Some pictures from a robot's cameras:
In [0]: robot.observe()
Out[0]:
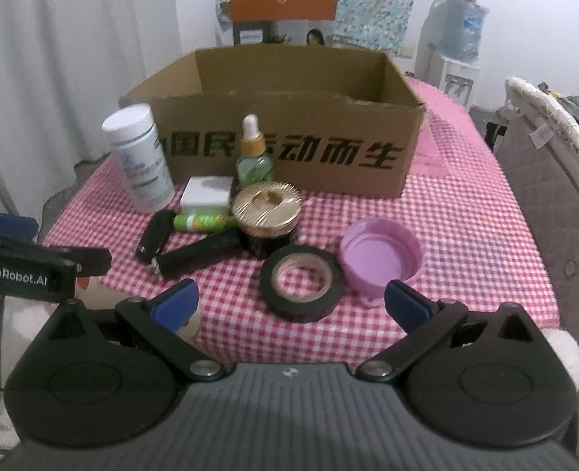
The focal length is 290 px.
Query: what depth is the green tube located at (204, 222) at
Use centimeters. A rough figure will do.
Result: 28cm
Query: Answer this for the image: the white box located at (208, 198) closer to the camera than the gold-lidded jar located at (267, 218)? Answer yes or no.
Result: No
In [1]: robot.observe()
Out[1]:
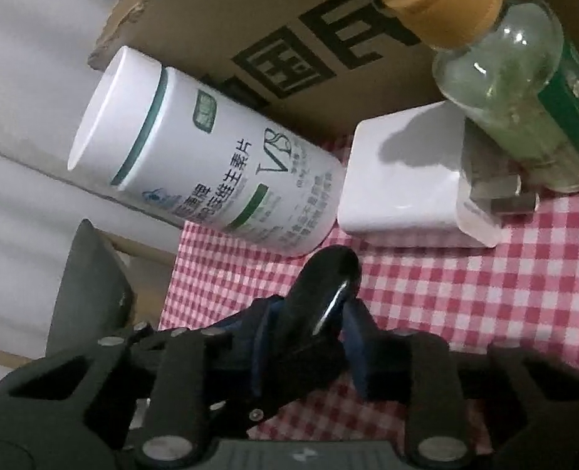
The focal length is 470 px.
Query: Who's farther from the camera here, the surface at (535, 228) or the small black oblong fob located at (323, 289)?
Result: The surface at (535, 228)
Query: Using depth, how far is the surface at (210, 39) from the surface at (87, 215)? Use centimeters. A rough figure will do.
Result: 105cm
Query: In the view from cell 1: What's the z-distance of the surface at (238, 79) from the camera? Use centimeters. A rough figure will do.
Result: 20cm
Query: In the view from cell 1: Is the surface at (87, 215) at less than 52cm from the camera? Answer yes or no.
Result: No
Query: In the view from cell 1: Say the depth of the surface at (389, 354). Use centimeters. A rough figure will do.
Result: 10cm
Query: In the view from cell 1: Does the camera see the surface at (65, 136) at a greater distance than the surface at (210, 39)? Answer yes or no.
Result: Yes
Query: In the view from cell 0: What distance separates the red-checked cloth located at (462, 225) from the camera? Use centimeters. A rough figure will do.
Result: 29cm
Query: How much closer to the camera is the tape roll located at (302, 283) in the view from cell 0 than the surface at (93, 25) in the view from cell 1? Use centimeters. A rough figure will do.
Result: 83cm
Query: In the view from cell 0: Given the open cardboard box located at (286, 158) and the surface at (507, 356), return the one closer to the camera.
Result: The surface at (507, 356)
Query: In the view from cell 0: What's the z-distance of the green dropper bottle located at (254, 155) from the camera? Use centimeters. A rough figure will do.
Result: 26cm
